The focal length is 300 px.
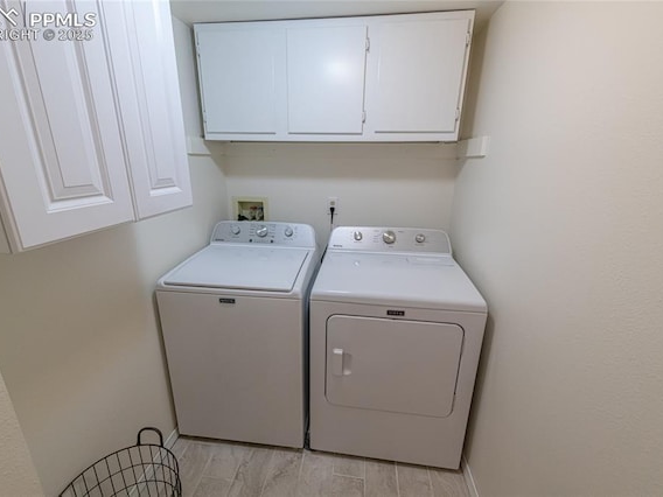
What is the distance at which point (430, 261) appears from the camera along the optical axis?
1796 mm

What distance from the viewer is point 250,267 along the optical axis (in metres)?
1.62

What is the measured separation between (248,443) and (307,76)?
2.13 meters

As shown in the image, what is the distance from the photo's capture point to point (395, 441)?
5.23 feet

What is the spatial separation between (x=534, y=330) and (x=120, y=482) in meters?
1.83

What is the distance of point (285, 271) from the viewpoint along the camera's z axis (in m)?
1.58

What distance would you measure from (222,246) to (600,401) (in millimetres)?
1861

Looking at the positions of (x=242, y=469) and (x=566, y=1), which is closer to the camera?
(x=566, y=1)

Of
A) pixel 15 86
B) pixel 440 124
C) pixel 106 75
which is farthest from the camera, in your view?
pixel 440 124

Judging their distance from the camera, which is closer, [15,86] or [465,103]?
[15,86]

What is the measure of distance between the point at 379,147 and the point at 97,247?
5.48ft

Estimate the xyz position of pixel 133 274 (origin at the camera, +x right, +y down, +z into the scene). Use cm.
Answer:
(-91, 12, 135)

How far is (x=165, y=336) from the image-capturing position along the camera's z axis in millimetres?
1532

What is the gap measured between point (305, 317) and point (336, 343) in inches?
8.0

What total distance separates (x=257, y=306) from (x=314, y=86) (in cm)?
123

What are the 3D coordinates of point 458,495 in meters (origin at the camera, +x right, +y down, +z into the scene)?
(0.63, 1.23, 1.52)

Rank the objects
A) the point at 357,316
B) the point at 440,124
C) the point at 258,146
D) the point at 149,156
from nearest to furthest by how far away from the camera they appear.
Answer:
the point at 149,156
the point at 357,316
the point at 440,124
the point at 258,146

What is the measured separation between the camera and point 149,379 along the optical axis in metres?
1.51

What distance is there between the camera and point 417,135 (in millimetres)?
1707

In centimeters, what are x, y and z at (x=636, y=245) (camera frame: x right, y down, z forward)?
(70, -1, 71)

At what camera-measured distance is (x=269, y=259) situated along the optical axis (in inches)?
68.5

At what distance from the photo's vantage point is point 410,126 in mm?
1691

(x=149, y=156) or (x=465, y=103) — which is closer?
(x=149, y=156)
